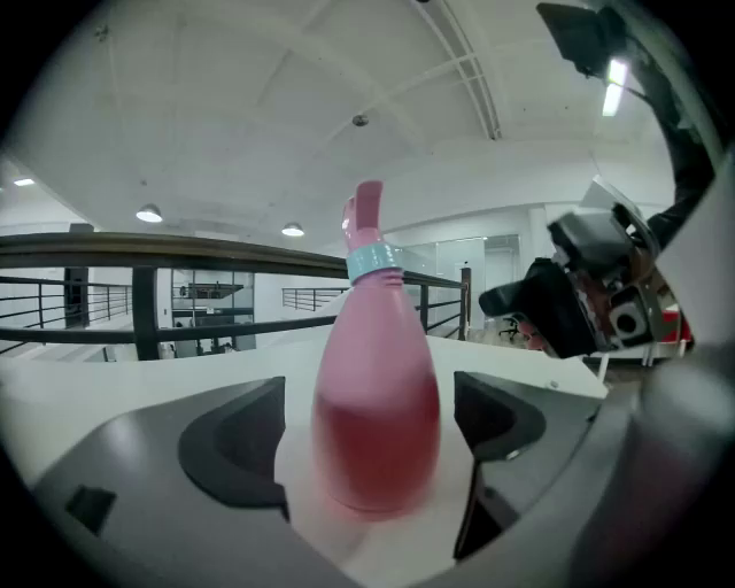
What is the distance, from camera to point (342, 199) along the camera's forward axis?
3.638 meters

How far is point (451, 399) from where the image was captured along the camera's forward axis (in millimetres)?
218

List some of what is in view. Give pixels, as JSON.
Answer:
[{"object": "pink plastic spray bottle", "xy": [376, 391]}, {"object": "strip light", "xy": [616, 82]}]

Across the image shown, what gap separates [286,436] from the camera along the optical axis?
5.56 inches

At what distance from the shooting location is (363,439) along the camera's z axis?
2.27 inches

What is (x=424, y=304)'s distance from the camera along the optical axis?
1.142 m

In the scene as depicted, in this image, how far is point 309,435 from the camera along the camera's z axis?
14.8 cm
